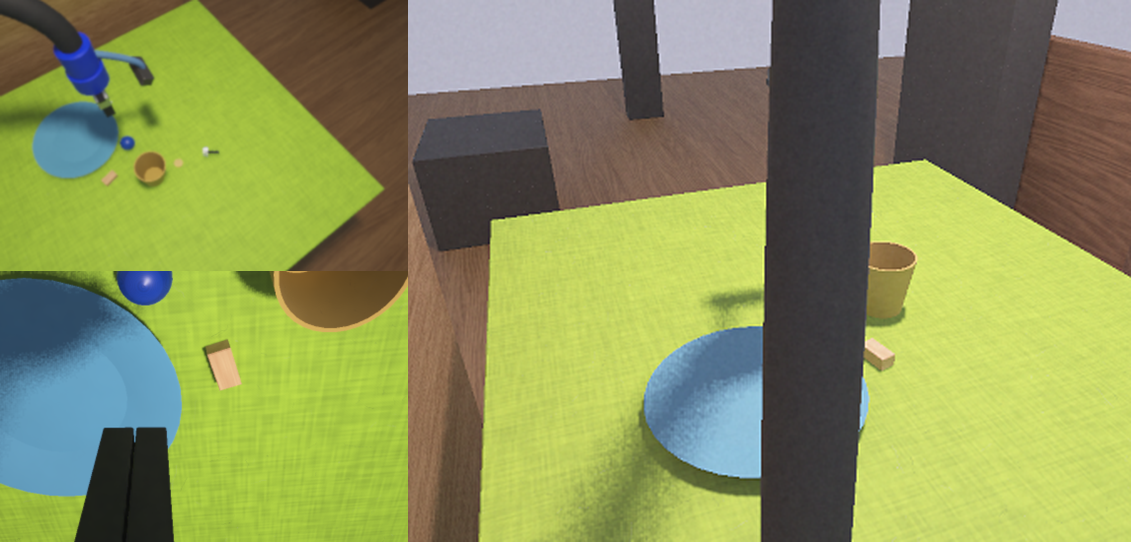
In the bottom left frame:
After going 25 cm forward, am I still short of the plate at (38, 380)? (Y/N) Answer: N
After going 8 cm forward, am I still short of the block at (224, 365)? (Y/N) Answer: Y
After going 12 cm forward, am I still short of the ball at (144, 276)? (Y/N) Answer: Y
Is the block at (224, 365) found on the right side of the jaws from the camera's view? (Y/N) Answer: Y
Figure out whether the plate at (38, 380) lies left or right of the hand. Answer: left
